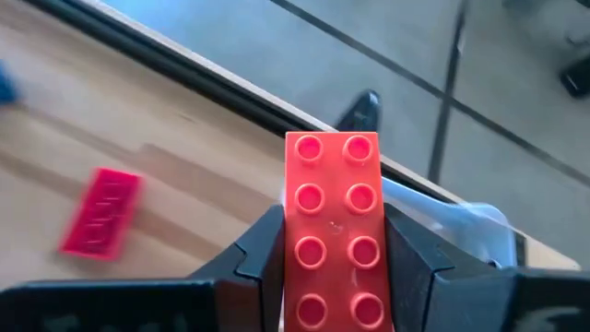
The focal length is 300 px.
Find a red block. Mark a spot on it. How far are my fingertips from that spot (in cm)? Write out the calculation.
Where the fingertips would meet: pixel (330, 217), depth ≈ 10.9 cm
Red block: pixel (93, 241), depth ≈ 20.8 cm
Forward = object depth − fingertip depth = 20.8 − 10.9 = 9.9 cm
Right of the fingertips ≈ -15.7 cm
Down from the fingertips ≈ 3.4 cm
Distance = √(forward² + right² + down²) = √(9.9² + (-15.7)² + 3.4²) = 18.9 cm
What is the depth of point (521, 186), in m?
1.802
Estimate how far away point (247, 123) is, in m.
0.312
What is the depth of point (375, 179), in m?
0.096
